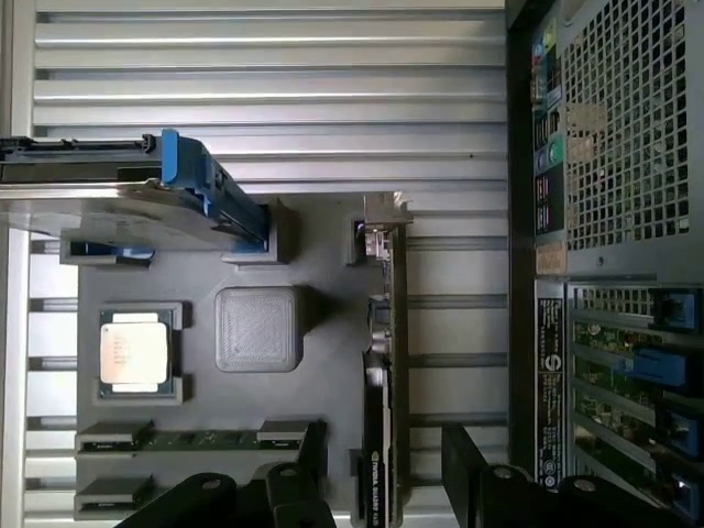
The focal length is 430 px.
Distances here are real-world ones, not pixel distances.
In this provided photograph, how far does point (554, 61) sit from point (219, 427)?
0.994 feet

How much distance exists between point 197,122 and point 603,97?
0.806ft

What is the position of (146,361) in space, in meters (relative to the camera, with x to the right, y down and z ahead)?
(-0.127, 0.057, 0.268)

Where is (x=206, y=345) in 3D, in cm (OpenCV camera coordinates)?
(-9.5, 5.0, 28.3)

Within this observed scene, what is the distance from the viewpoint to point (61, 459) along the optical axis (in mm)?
287

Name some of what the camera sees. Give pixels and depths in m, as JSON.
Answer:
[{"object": "upright gpu", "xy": [386, 329], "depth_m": 0.214}]

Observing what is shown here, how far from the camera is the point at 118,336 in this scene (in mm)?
269

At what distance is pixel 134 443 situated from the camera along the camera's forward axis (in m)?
0.261

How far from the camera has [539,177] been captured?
0.268 meters

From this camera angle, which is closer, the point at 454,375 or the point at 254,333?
the point at 254,333

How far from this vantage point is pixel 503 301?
0.288m

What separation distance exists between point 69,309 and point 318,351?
0.563 feet

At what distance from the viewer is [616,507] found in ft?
0.277

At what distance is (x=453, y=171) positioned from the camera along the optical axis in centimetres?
29.3

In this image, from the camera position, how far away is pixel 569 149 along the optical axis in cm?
23.2

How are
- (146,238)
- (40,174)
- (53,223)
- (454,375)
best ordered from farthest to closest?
(454,375) > (146,238) > (53,223) > (40,174)

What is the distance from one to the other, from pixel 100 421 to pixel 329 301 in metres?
0.169

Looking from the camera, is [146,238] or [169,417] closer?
[146,238]
